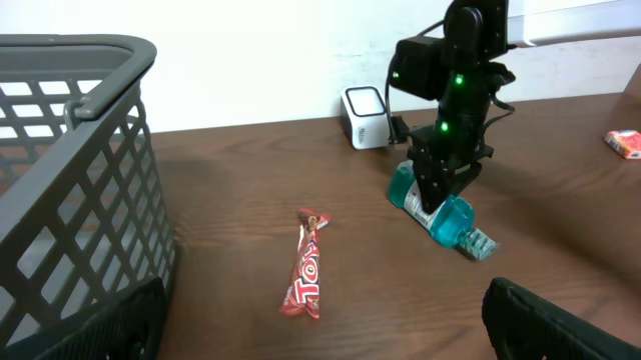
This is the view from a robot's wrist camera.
gripper nearer the red wrapper seen at (303,291) vs the grey basket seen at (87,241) = grey basket
gripper lateral delta to the blue bottle (centimetres; count left as positive) = -17.2
TCP to the blue bottle along tool axis (centimetres) = 30.4
